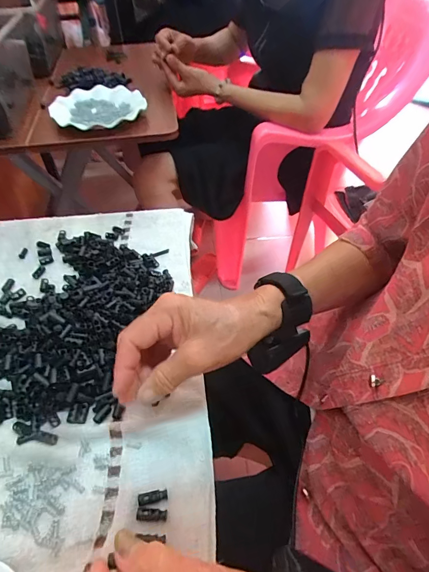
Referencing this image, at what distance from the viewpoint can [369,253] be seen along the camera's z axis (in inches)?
14.31

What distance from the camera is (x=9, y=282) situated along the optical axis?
17.86 inches

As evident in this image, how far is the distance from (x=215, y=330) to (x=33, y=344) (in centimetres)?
20.8

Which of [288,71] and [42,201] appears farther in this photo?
[42,201]

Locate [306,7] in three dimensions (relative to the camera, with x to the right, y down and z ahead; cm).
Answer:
(22.2, -67.2, 86.1)

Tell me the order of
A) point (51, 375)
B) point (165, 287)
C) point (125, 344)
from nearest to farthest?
point (125, 344) → point (51, 375) → point (165, 287)

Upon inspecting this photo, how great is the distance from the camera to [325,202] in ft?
2.860

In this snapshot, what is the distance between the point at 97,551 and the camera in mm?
276

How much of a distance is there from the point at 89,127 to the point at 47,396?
51.6 centimetres

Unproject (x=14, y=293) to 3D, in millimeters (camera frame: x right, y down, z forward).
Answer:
(-251, 9, 448)

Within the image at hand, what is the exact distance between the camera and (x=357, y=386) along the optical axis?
29.3 centimetres

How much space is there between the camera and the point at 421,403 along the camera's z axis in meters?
0.247

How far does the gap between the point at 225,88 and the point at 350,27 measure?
258 millimetres

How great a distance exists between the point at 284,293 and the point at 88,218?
0.359 m

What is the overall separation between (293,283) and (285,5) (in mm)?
783

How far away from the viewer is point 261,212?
1193 millimetres

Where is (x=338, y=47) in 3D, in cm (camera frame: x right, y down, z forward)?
(23.0, -44.4, 66.3)

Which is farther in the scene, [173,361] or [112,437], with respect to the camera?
[112,437]

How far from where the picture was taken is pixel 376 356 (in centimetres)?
28.5

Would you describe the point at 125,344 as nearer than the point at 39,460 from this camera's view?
Yes

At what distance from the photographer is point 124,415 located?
1.134 ft

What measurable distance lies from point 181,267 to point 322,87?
0.501 m

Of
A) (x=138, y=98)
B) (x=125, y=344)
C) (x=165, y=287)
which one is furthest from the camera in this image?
(x=138, y=98)
